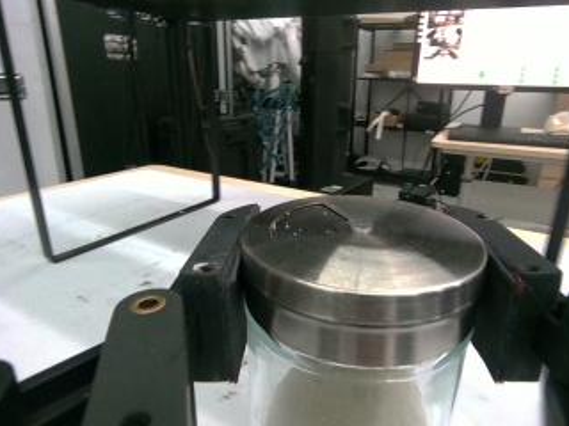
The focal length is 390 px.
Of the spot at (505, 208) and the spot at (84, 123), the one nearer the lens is the spot at (505, 208).
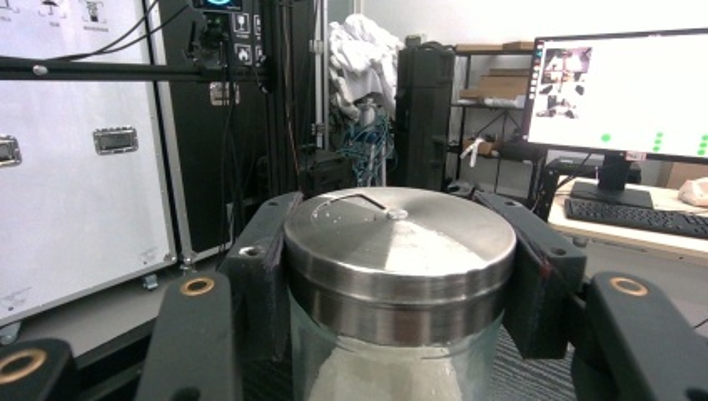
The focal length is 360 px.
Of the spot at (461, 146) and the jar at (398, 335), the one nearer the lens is the jar at (398, 335).
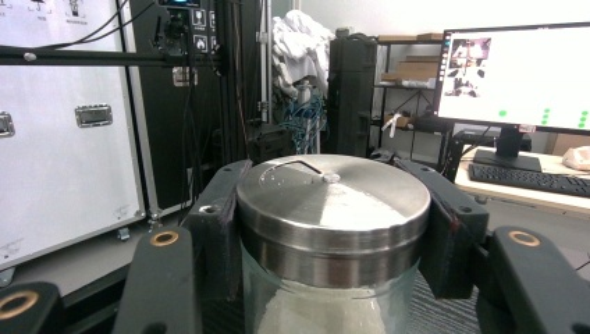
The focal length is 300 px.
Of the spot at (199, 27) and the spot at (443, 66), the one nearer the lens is the spot at (443, 66).
